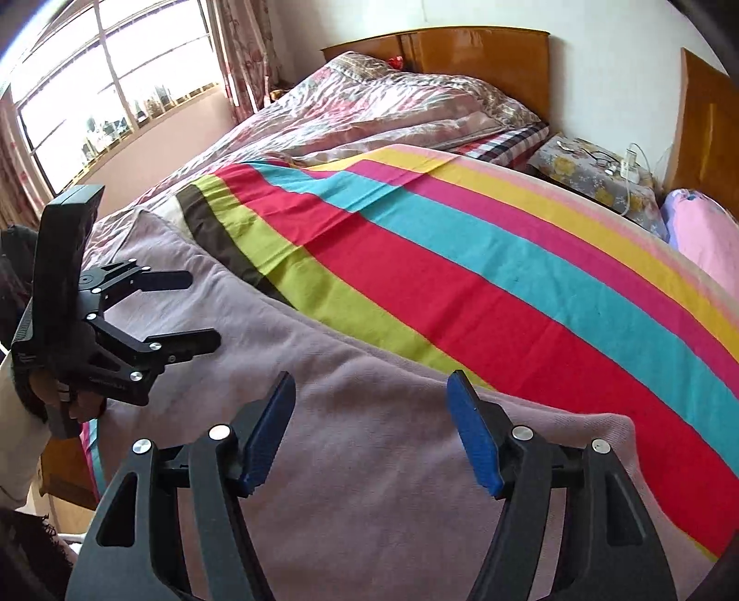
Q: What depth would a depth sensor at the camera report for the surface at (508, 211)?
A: Relative to the camera, the surface at (508, 211) sits at a depth of 23.8 centimeters.
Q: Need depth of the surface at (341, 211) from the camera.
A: The scene depth at the surface at (341, 211) is 28.5 centimeters.
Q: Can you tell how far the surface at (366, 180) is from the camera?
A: The distance between the lens and the surface at (366, 180) is 32.0 centimeters.
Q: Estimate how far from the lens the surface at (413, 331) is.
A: The range from the camera to the surface at (413, 331) is 17.9 centimeters.
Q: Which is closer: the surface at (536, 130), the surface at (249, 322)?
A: Of the surface at (536, 130) and the surface at (249, 322), the one in front from the camera's view is the surface at (249, 322).
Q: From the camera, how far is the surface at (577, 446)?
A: The surface at (577, 446) is at a depth of 9.5 centimeters.
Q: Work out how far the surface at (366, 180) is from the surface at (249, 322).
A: The straight-line distance between the surface at (366, 180) and the surface at (249, 322) is 22.5 centimeters.
